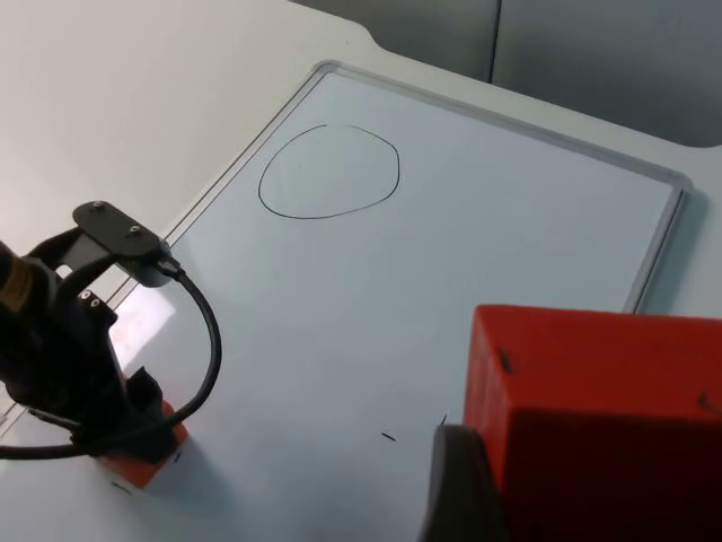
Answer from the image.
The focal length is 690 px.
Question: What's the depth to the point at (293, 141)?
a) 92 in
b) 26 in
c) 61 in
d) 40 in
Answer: b) 26 in

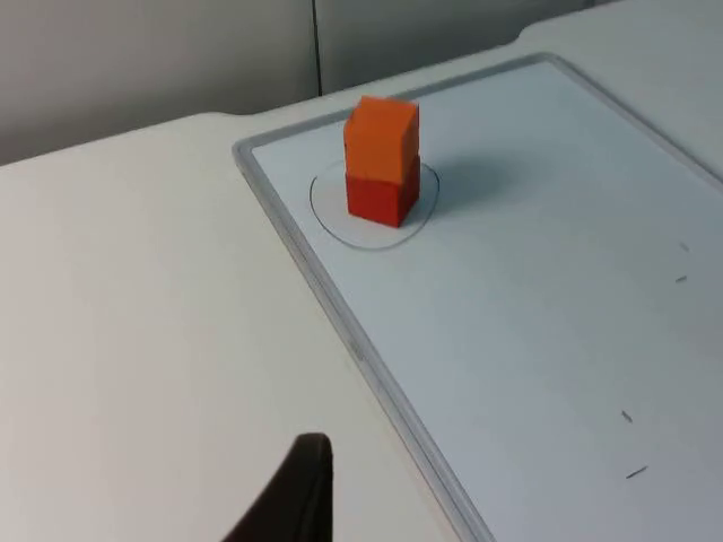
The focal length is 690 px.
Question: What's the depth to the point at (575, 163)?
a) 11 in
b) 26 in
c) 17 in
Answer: b) 26 in

